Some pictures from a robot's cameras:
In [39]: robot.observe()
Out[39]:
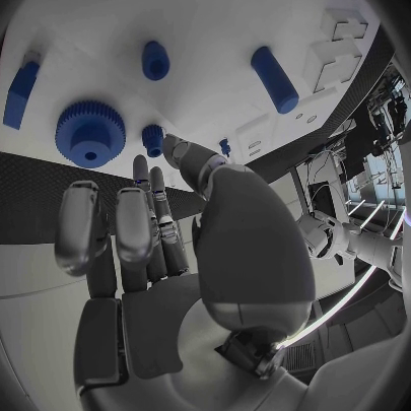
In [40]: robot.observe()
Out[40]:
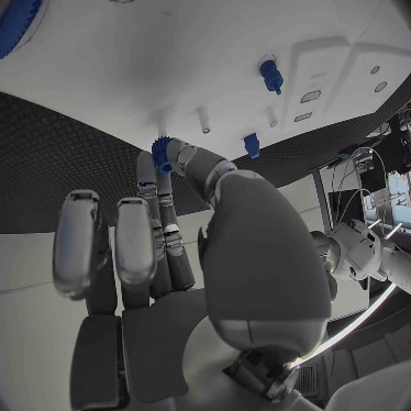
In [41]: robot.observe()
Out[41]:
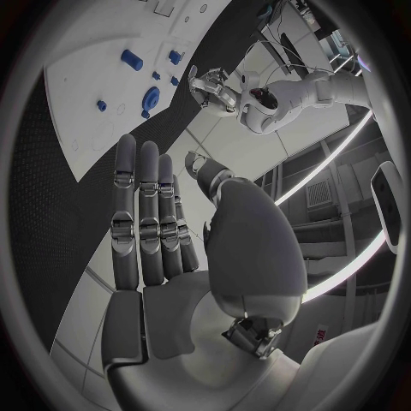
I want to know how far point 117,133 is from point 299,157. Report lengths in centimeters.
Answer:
449.7
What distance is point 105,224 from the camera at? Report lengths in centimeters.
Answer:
50.2
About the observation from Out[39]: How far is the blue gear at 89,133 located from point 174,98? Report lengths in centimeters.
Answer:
7.4
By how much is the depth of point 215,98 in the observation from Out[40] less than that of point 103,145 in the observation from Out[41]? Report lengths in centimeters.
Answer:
8.1
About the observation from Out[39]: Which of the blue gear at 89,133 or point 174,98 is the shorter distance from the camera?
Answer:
blue gear at 89,133
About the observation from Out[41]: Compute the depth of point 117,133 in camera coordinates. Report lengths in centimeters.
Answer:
22.8
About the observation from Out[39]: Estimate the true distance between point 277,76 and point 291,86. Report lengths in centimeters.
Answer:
1.0
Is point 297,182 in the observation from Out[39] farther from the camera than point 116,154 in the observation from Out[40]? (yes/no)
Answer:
yes
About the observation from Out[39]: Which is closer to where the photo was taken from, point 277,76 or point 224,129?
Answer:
point 277,76
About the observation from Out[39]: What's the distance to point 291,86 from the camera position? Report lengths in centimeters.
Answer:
6.4
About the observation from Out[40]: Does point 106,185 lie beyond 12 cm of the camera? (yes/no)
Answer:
yes
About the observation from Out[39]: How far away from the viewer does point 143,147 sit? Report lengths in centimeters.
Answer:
14.5
